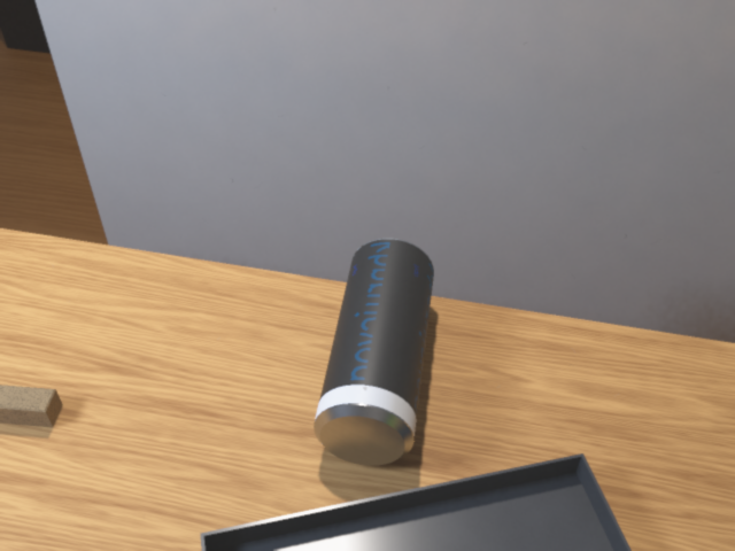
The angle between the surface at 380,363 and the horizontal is 11°.
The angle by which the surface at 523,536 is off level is 0°.
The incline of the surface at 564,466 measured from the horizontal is 90°.
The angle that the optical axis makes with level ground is 45°.
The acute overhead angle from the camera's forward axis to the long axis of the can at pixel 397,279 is 8°.
